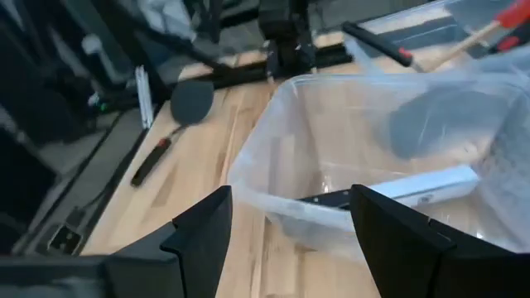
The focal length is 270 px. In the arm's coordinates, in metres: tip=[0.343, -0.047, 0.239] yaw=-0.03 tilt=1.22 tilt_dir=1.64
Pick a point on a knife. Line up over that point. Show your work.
Knife: at (414, 189)
Going straight down, the gripper lands: below the picture
Error right in the picture: about 0.116 m
Error up in the picture: about 0.138 m
Picture right, in the arm's axes = (cos(yaw), sin(yaw)) = (cos(-0.03), sin(-0.03)) = (1.000, -0.030)
Picture up, in the arm's axes = (-sin(yaw), cos(yaw)) = (0.030, 1.000)
Move = error right * picture right + error up * picture up = 0.116 * (1.000, -0.030) + 0.138 * (0.030, 1.000) = (0.120, 0.135) m
Goal = tip + move = (0.343, -0.047) + (0.120, 0.135) = (0.463, 0.088) m
Distance to move = sqrt(0.120^2 + 0.135^2) = 0.181 m
Lined up to begin with (within 0.02 m)? 0.181 >= 0.02, so no
